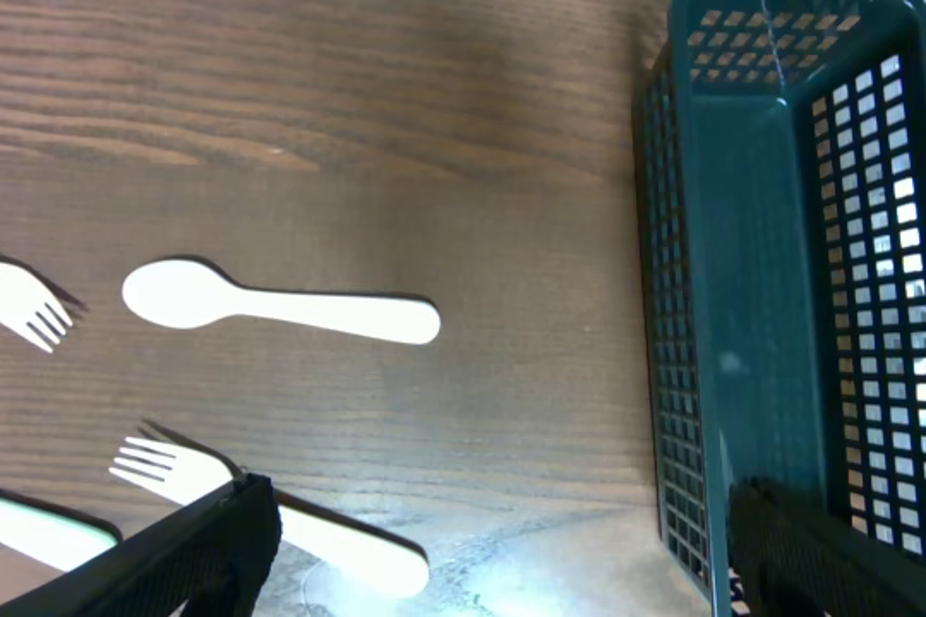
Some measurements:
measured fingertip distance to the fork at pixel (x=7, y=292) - 12 inches
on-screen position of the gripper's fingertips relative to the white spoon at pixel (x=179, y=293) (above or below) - Below
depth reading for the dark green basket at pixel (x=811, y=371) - 13 inches
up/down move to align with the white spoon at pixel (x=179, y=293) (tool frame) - Down: 2 inches
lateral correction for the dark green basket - Right
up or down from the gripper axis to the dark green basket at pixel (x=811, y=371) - Down
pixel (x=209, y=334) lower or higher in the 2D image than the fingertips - Higher
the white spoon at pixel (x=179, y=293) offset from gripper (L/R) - Left: 6 inches
